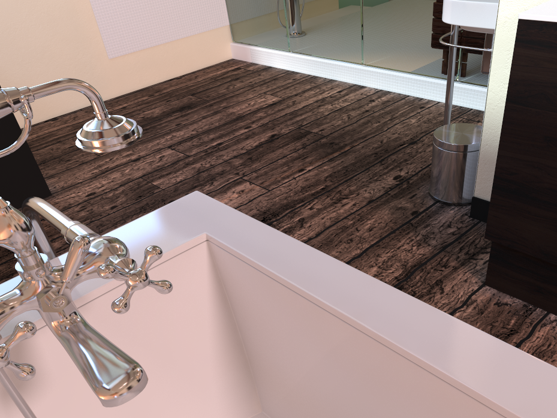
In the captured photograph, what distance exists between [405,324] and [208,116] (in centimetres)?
281

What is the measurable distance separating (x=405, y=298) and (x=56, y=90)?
505mm

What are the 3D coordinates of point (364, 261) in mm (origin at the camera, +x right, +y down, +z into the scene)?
(309, 188, 1906)

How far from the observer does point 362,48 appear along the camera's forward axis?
3.44m

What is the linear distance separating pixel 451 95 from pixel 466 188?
0.41 metres

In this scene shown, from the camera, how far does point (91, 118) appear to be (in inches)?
139

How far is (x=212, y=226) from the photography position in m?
0.95

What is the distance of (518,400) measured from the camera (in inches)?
22.7

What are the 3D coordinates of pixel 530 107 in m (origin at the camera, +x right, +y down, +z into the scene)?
(0.62, -0.25, 1.30)

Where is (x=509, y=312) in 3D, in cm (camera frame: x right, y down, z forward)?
(71, 32, 162)

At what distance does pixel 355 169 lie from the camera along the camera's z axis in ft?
8.26

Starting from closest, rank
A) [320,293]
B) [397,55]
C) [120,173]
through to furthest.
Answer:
[320,293] < [120,173] < [397,55]

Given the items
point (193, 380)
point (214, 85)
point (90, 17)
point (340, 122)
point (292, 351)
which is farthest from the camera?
point (214, 85)

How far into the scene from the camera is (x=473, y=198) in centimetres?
202

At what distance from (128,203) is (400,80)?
183cm

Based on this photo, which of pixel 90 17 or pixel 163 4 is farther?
pixel 163 4

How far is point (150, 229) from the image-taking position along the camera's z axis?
957 millimetres

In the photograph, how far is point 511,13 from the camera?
1.61 meters

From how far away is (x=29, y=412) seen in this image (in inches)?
23.5

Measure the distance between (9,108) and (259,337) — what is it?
2.03 feet

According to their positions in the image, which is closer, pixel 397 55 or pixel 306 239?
pixel 306 239

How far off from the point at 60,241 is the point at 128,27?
2064mm
